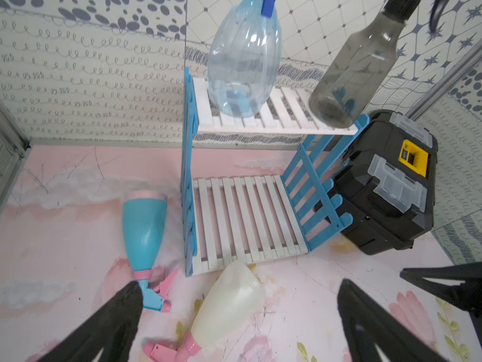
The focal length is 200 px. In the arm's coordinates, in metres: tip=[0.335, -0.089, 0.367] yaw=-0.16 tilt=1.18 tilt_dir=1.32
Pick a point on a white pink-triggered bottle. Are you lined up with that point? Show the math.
White pink-triggered bottle: pixel (234, 298)
Spot straight below the gripper: (200, 339)
Offset right in the picture: about 0.048 m
Offset up in the picture: about 0.049 m
Picture right, in the arm's axes = (cos(yaw), sin(yaw)) = (cos(-0.16), sin(-0.16)) = (0.987, -0.159)
Picture up, in the arm's axes = (-sin(yaw), cos(yaw)) = (0.159, 0.987)
Move = offset right * picture right + offset up * picture up = 0.048 * (0.987, -0.159) + 0.049 * (0.159, 0.987) = (0.055, 0.041) m
Target = tip + move = (0.335, -0.089) + (0.055, 0.041) = (0.390, -0.048) m
Distance to move = sqrt(0.055^2 + 0.041^2) = 0.069 m
Lined up (within 0.02 m)? 0.069 >= 0.02, so no
